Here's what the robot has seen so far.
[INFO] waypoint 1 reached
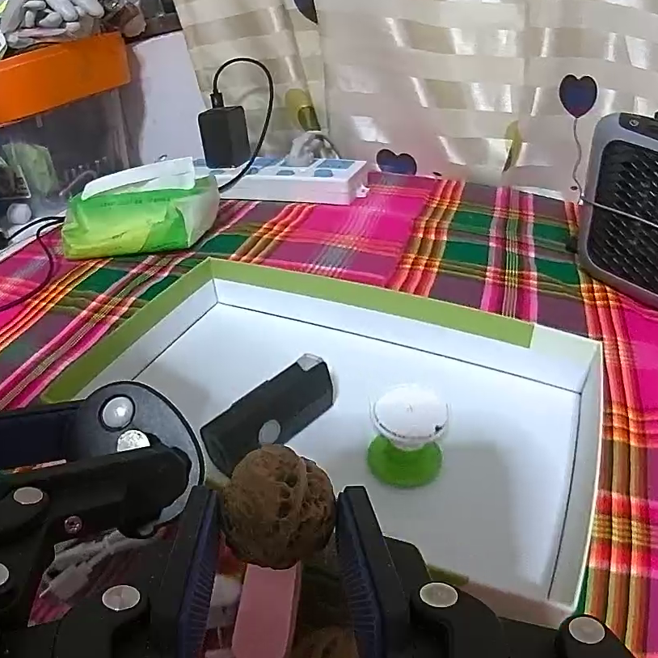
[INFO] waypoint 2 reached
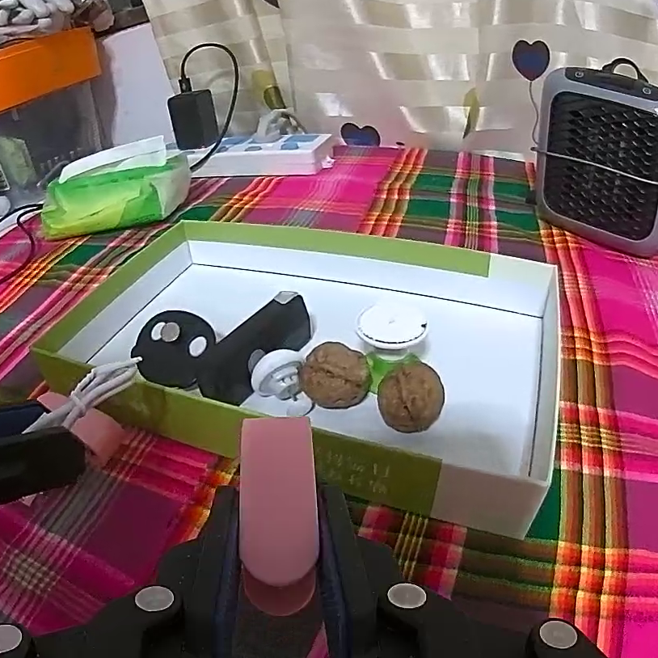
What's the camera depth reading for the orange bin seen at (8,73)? about 0.437 meters
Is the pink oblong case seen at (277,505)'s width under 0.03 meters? yes
